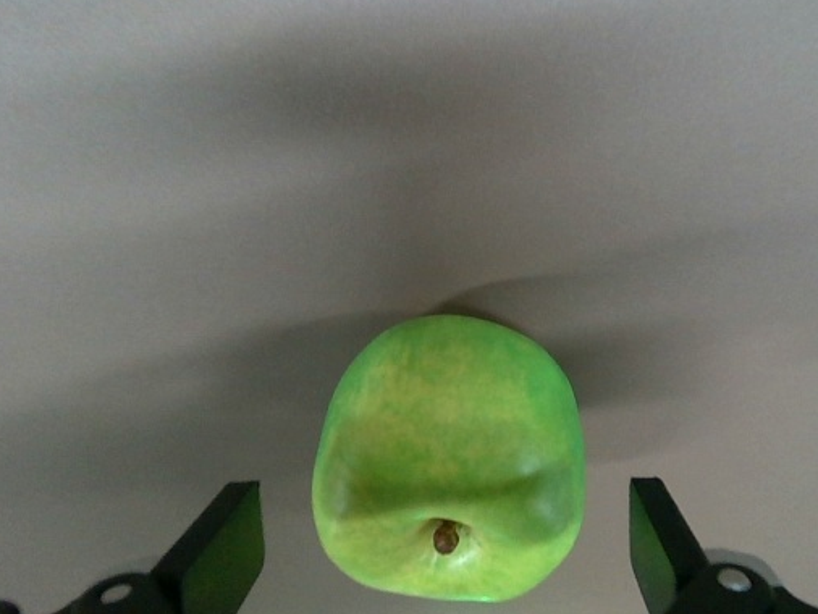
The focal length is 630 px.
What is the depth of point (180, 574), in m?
0.113
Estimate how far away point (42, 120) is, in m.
0.176
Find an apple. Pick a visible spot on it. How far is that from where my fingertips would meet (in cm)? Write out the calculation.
Where the fingertips would meet: at (445, 492), depth: about 16.4 cm
Apple: at (448, 479), depth: about 16.0 cm
Ahead = object depth - fingertip depth = 16.0 - 16.4 = -0.4 cm
Right of the fingertips: about 0.1 cm
Down from the fingertips: about -0.5 cm
Straight-line distance = sqrt(ahead^2 + right^2 + down^2) = sqrt((-0.4)^2 + 0.1^2 + (-0.5)^2) = 0.6 cm
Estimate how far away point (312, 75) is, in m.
0.171
